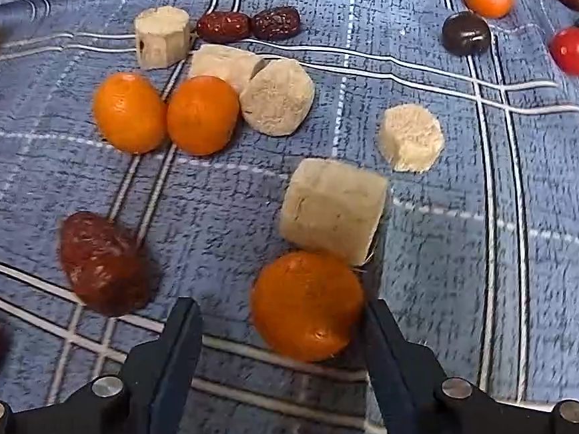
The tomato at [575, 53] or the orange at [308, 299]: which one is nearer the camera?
the orange
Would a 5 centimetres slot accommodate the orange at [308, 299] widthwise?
yes
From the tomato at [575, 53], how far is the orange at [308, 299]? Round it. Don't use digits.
twenty-one centimetres
